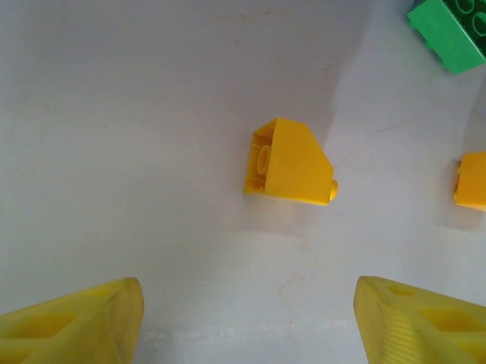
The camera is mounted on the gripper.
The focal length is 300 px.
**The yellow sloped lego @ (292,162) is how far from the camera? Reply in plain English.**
I'd say 120 millimeters.

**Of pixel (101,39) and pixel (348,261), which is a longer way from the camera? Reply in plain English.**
The more distant is pixel (348,261).

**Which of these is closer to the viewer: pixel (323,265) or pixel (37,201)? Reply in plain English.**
The nearer one is pixel (37,201).

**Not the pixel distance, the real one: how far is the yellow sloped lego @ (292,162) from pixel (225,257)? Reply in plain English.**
That's roughly 56 millimeters.

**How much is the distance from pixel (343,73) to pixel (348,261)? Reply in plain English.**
Best guess: 102 millimeters.

